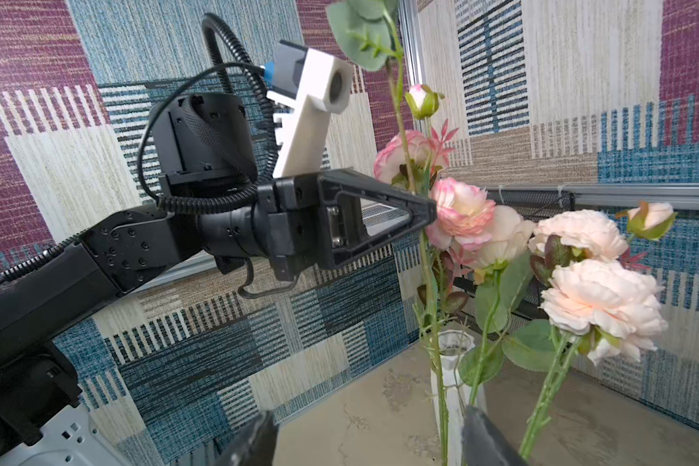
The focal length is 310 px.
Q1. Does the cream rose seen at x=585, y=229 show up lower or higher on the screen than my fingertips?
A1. higher

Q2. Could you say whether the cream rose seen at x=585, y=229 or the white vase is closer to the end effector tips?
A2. cream rose

